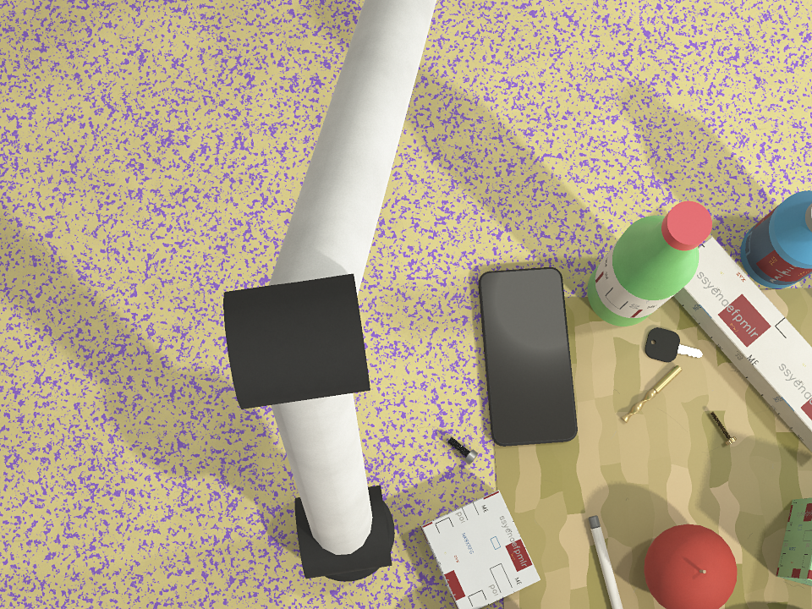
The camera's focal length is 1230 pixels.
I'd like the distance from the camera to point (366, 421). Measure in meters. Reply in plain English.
Looking through the camera, point (366, 421) is about 1.018 m away.
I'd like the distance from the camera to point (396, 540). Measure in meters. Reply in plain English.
Seen from the camera, point (396, 540) lies at a depth of 1.000 m.
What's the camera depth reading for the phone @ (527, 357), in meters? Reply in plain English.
The distance from the camera to the phone @ (527, 357) comes out to 1.021 m.
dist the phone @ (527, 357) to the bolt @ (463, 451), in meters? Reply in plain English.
The Euclidean distance from the phone @ (527, 357) to the bolt @ (463, 451) measures 0.095 m.
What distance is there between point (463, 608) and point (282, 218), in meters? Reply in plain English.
Measured point to point, point (463, 608) and point (282, 218) are 0.356 m apart.
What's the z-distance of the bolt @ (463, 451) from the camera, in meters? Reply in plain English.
The bolt @ (463, 451) appears at a camera distance of 1.006 m.
